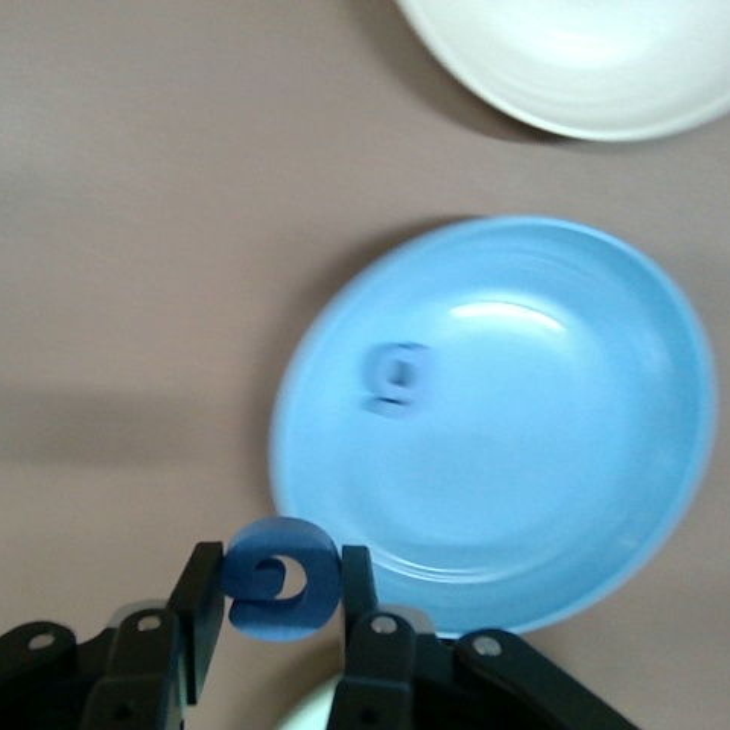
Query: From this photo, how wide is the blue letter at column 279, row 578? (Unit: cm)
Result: around 3.0cm
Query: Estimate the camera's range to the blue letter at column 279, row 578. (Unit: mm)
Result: around 148mm
